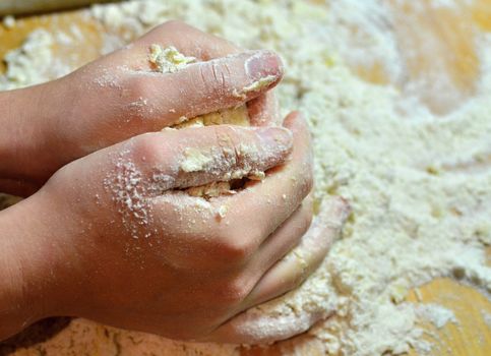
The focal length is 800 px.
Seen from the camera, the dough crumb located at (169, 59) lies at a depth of 12.5 in.
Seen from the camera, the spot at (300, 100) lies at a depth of 15.6 in.
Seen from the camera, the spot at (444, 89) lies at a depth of 16.4 in.
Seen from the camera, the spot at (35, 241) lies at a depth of 11.5 in.
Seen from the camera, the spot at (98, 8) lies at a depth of 16.9 in.
